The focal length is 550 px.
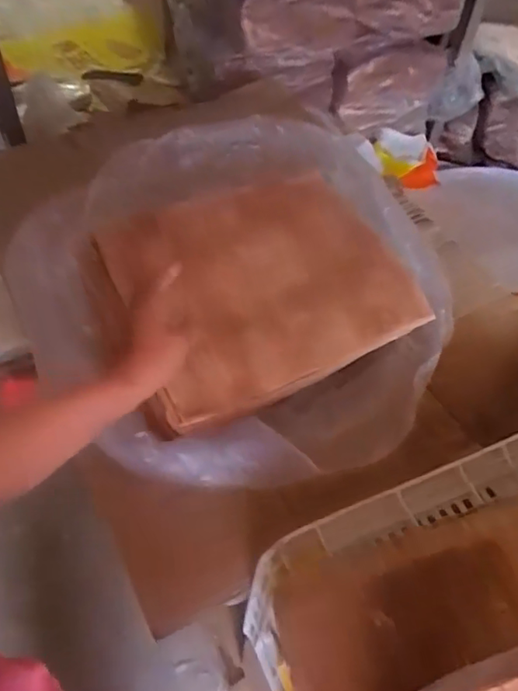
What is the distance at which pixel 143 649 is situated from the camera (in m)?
1.271

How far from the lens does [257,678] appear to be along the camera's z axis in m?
1.016

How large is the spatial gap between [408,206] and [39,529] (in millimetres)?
1120

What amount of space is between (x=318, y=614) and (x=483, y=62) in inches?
62.21

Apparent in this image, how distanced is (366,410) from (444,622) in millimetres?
316

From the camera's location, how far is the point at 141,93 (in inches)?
59.37

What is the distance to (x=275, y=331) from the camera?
2.313 ft

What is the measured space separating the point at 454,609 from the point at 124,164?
76.2 centimetres

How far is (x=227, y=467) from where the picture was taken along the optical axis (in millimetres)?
648

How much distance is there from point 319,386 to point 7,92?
1.127 m

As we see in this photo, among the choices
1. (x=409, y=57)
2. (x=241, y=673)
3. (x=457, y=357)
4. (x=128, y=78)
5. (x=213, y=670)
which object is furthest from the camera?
(x=128, y=78)

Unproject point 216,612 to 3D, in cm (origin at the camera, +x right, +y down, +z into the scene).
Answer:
(-8.2, 51.2, 105.2)

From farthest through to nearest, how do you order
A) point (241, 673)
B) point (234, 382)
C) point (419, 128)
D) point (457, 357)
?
point (419, 128), point (241, 673), point (457, 357), point (234, 382)

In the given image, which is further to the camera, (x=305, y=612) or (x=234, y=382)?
(x=234, y=382)

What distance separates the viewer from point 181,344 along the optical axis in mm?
510

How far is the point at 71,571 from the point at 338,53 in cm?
142.4

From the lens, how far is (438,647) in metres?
0.466

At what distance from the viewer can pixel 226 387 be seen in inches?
26.21

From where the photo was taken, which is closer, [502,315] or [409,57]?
[502,315]

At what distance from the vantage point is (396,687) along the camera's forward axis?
17.70 inches

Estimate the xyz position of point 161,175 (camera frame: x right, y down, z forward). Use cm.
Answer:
(-15.4, -26.9, 88.9)

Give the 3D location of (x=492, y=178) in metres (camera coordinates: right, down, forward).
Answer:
(0.690, -0.493, 1.647)

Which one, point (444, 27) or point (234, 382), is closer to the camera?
point (234, 382)
